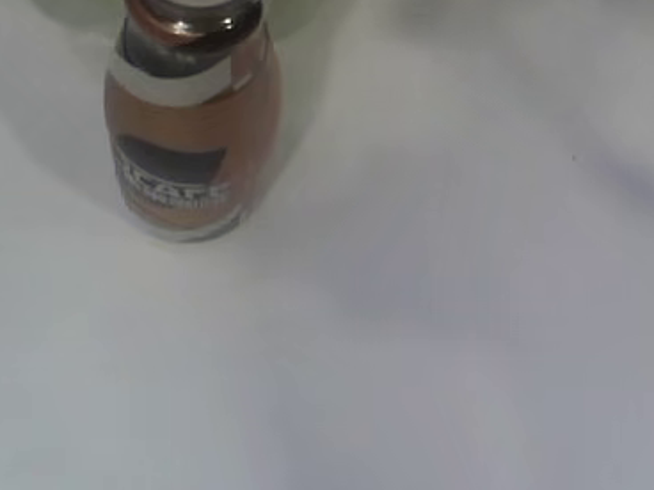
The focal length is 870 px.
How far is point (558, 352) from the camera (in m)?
0.344
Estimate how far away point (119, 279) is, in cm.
34.6
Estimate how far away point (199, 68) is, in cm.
23.2
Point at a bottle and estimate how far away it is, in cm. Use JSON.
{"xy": [192, 87], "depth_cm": 23.9}
